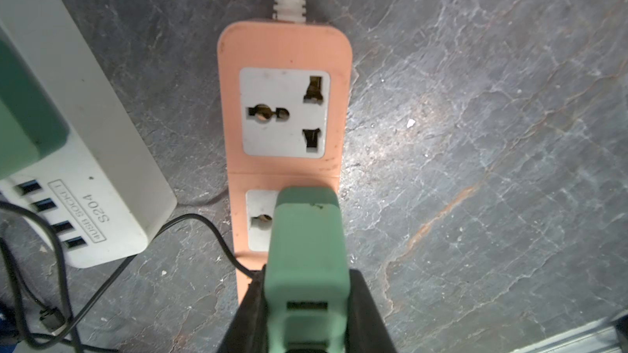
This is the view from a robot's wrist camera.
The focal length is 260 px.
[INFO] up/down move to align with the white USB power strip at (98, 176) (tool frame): up by 27 millimeters
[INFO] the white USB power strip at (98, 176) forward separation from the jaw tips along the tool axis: 30 millimeters
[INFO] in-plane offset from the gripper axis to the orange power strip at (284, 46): left by 8 millimeters / up by 75 millimeters
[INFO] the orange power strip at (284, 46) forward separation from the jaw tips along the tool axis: 35 millimeters
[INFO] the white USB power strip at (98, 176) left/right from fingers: left by 87 millimeters
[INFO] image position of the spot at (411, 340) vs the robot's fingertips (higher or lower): lower
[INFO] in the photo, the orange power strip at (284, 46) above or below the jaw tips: above
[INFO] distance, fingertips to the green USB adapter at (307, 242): 20 millimeters
